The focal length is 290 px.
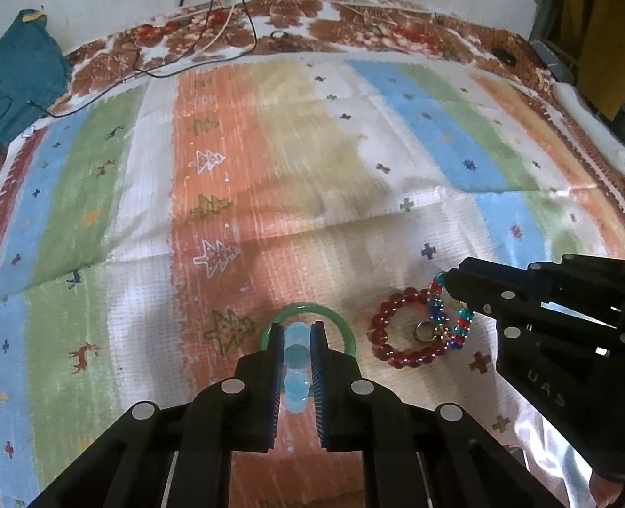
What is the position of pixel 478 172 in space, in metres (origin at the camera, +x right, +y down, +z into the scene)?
(0.227, -0.111, 0.335)

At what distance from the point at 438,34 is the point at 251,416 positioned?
966mm

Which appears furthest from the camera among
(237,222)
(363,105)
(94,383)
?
(363,105)

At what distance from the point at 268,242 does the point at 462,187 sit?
0.241 metres

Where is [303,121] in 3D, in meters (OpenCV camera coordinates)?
(-0.010, -0.173, 0.351)

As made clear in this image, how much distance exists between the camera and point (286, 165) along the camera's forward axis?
305 mm

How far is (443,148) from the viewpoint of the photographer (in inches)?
13.84

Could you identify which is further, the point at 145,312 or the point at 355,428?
the point at 145,312

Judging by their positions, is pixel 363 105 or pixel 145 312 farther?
pixel 363 105

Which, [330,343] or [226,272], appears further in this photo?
[226,272]

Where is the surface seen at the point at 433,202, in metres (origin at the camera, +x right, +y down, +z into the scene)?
(0.130, -0.055, 0.288)

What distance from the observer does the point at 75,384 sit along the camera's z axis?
0.535 ft

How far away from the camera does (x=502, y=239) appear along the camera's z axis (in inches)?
10.86

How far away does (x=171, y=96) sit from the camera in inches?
14.61

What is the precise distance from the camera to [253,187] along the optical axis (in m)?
0.286

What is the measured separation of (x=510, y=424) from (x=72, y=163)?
0.590 m

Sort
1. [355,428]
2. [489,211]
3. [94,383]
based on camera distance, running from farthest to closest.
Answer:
[489,211], [94,383], [355,428]

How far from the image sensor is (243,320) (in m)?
0.216

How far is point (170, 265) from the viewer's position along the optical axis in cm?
23.0

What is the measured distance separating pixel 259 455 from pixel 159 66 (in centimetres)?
65.7

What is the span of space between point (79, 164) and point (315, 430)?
42.9 centimetres

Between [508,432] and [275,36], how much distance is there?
0.773 metres

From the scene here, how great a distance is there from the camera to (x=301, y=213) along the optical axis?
271mm
